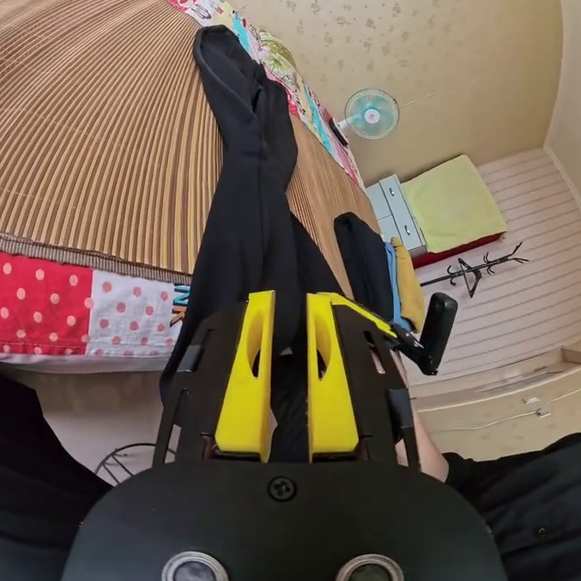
If you measured from the camera, how much farther would point (432, 262) be than point (127, 362)? -> About 2.36 m
Is it the case that point (154, 218) lies farther from the camera than point (377, 193)? -> No
Identify the one closer to the camera: point (478, 329) or point (105, 345). -> Point (105, 345)
What's the distance to point (418, 205) from the camera position? -> About 2.46 m
